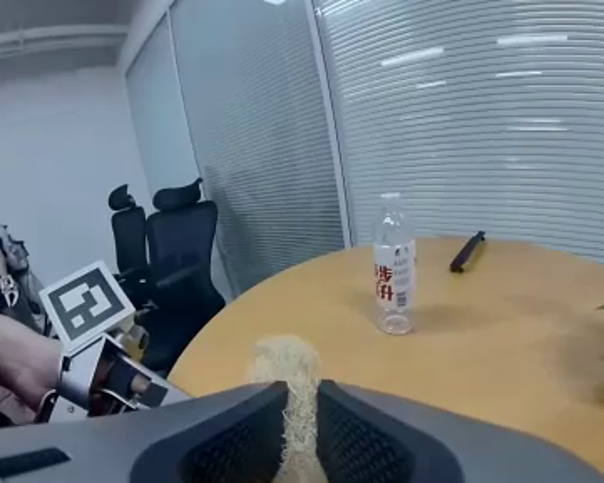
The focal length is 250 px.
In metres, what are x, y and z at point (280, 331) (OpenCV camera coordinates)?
(-0.042, 0.173, 0.464)

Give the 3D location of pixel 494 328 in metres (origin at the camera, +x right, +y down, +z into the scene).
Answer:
(0.321, 0.141, 0.345)

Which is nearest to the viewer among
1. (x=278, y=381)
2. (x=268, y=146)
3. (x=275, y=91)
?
(x=278, y=381)

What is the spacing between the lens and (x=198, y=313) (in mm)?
1264

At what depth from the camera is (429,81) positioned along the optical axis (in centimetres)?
69.5

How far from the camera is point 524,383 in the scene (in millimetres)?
232

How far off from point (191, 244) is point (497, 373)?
1.418 metres

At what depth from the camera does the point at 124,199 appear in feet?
5.866

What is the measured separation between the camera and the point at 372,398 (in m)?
0.082

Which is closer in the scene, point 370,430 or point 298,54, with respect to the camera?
point 370,430

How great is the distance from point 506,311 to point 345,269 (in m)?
0.408

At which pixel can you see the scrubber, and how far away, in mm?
(293, 398), 99 mm

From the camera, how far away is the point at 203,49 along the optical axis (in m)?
1.301

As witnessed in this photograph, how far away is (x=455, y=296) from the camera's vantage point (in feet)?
1.496

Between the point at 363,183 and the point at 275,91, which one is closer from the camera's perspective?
the point at 363,183

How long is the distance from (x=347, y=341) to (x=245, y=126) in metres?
1.255

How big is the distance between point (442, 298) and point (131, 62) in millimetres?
3040

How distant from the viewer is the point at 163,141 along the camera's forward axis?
193.8 centimetres
